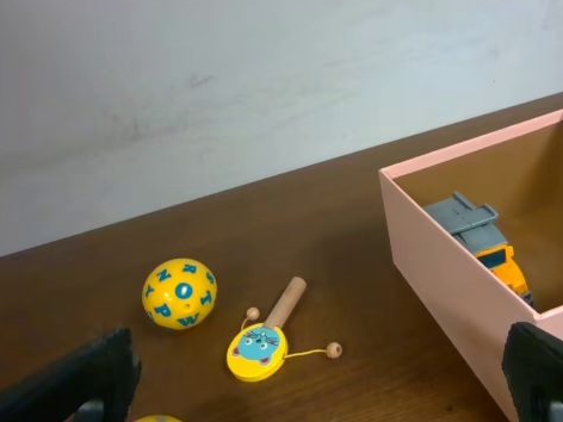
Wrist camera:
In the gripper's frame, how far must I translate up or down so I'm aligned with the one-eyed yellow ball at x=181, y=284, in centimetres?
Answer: down: 13.2 centimeters
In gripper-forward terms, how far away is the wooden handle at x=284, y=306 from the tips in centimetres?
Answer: 19.8 centimeters
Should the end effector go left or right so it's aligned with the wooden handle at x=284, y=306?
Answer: left
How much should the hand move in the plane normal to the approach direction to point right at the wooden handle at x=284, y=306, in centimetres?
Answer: left: 3.5 centimeters, then down: 15.6 centimeters
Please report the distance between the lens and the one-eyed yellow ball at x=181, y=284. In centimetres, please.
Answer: 33.1 centimeters
